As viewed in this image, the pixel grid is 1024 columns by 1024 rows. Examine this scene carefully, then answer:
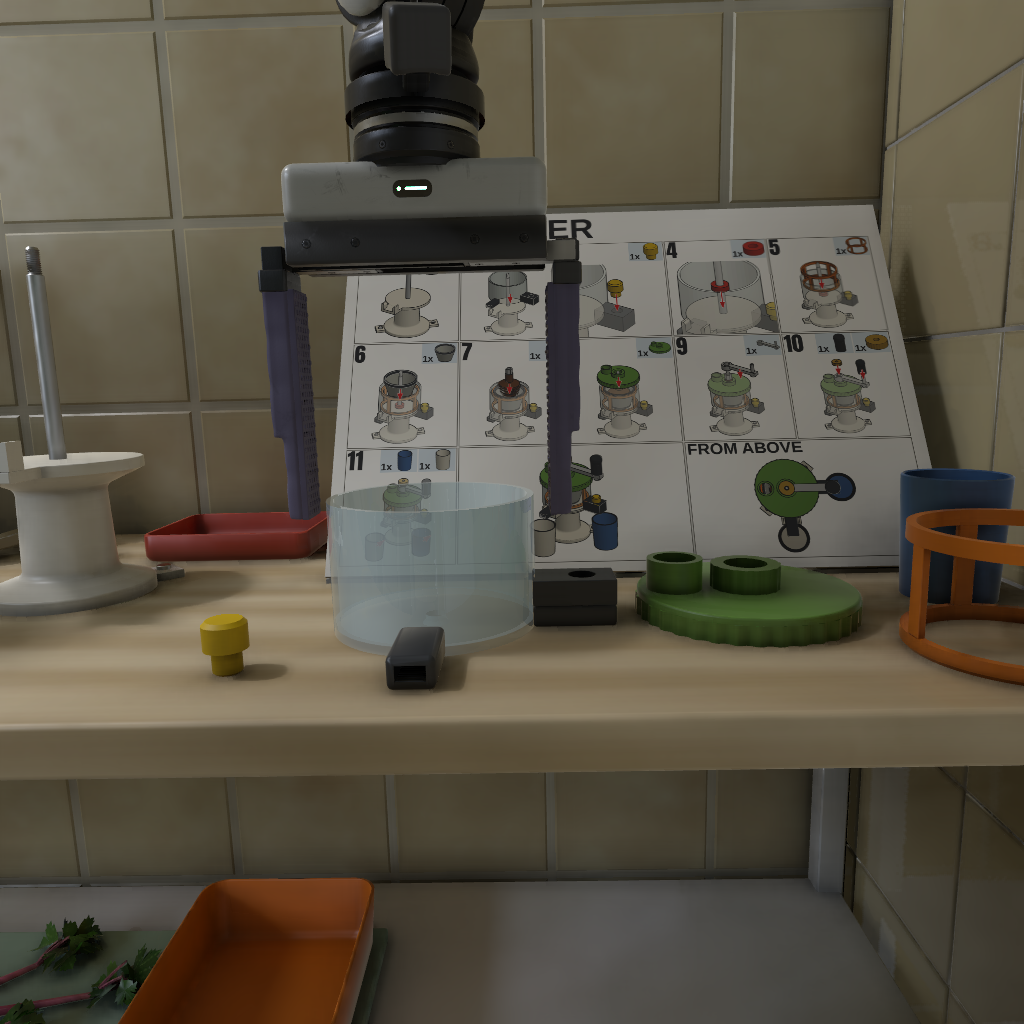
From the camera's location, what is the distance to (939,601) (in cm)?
43.4

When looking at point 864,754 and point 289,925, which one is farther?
point 289,925

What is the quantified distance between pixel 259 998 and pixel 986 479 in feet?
2.129

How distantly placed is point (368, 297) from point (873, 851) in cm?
66.3

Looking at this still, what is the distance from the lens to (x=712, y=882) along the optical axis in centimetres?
74.7

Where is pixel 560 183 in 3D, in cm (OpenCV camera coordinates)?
(4.2, -28.5, 65.6)

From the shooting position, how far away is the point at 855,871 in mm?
741

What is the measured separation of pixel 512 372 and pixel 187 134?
37.0cm

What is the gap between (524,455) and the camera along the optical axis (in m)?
0.538

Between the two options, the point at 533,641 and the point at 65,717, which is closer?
the point at 65,717

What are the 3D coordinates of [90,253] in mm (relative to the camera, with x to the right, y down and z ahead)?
(-375, -230, 672)

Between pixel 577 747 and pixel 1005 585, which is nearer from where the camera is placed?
pixel 577 747

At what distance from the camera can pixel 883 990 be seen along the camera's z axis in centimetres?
61.1

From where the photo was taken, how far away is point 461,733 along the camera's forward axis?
303 mm

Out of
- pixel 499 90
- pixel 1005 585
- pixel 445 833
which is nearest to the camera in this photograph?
pixel 1005 585

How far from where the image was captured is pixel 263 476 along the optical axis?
0.703m

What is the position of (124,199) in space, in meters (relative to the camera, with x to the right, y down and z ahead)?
(-0.340, -0.274, 0.663)

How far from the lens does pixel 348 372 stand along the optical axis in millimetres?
565

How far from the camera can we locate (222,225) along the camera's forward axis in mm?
667

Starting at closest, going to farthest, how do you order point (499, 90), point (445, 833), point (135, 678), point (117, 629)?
point (135, 678) < point (117, 629) < point (499, 90) < point (445, 833)

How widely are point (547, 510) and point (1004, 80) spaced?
15.91 inches

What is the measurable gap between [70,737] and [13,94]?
0.620 metres

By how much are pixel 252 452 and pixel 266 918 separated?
41.5 cm
